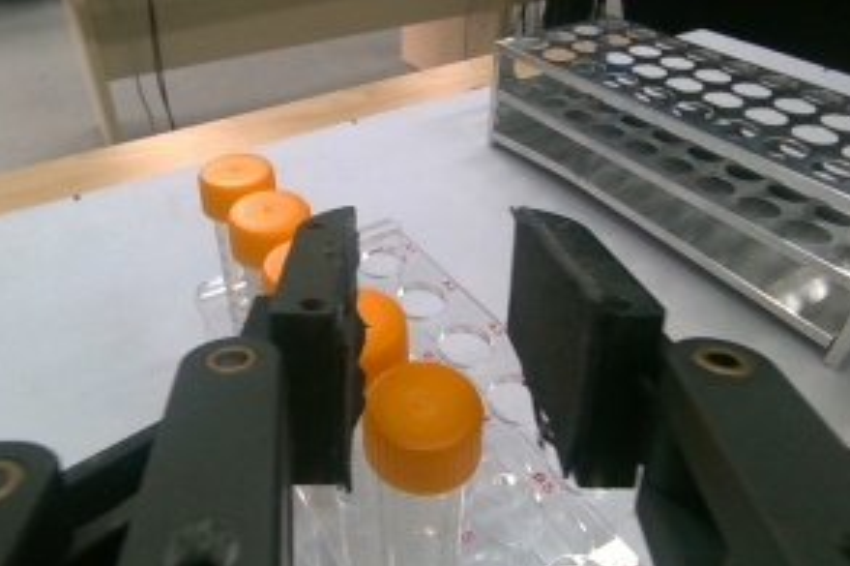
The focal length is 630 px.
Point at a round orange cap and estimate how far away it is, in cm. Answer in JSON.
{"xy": [271, 213], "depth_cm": 15.3}
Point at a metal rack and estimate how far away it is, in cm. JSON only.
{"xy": [813, 193], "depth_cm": 25.1}
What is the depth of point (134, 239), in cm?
35.7
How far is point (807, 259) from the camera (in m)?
0.263
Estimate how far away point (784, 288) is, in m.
0.281
